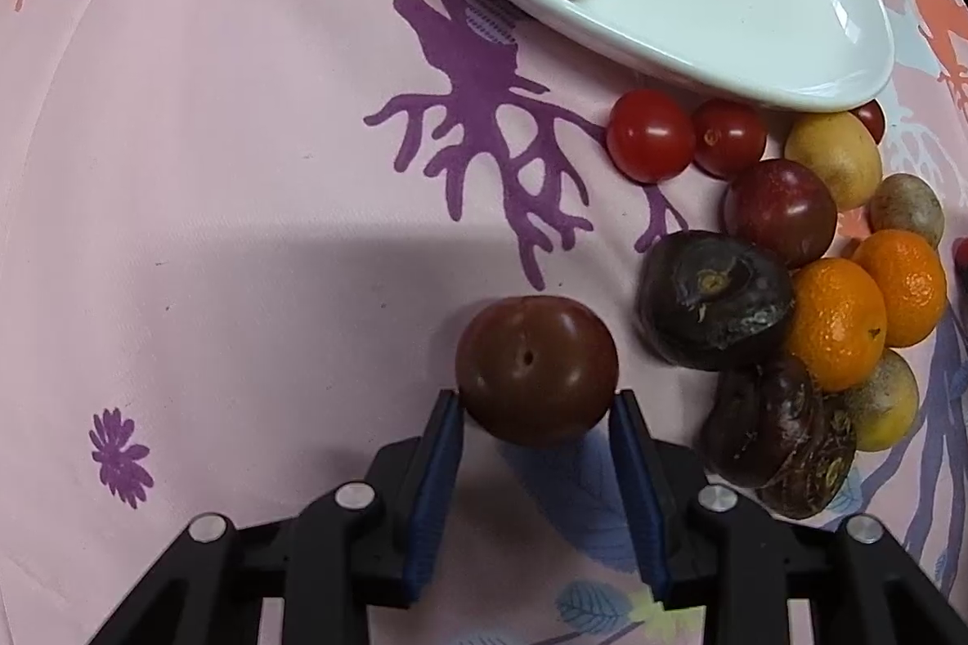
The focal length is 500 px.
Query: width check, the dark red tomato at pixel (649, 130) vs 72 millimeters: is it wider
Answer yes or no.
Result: no
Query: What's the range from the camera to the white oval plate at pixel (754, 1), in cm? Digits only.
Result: 20.7
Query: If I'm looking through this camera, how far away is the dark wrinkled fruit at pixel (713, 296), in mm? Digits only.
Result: 134
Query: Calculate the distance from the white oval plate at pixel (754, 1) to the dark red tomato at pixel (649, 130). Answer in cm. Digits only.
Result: 13.1
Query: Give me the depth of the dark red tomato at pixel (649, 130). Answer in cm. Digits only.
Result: 15.0
